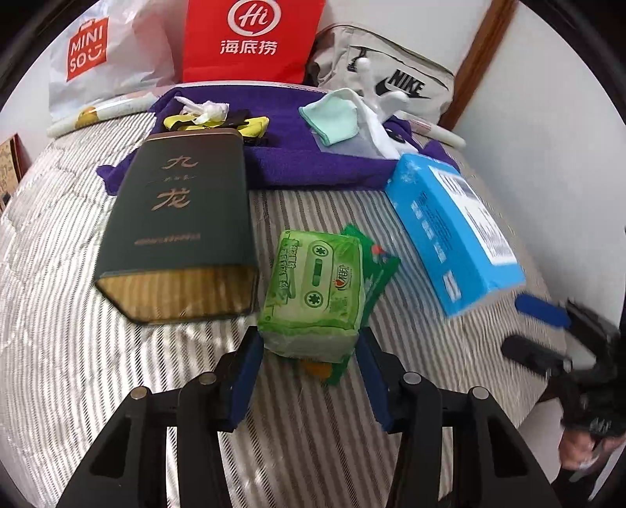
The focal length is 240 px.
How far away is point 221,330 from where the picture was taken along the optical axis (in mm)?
136

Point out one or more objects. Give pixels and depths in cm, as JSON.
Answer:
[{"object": "purple towel", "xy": [297, 164], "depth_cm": 18.9}, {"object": "green tissue packet", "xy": [313, 297], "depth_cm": 12.3}]

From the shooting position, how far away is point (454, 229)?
0.16 metres

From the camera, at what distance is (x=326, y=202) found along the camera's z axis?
219mm

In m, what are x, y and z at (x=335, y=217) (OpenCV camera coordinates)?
(0.023, -0.048, 0.211)

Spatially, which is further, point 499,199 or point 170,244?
point 499,199

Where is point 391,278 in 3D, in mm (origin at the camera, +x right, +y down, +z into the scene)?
(67, 6, 188)

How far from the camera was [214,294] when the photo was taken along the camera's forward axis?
0.353 ft

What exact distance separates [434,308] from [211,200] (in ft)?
0.61

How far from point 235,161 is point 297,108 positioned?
10.04 inches

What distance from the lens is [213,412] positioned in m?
0.06

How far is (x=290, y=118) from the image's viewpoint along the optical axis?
0.29 m

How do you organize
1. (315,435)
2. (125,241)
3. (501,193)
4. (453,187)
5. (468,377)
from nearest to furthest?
(125,241) < (315,435) < (468,377) < (453,187) < (501,193)

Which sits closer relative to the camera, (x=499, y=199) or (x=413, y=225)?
(x=413, y=225)

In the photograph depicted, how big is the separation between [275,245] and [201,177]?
81mm

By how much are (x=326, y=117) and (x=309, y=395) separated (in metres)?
0.29

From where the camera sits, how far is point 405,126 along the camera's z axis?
1.009 ft

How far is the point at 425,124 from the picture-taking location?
0.40 m
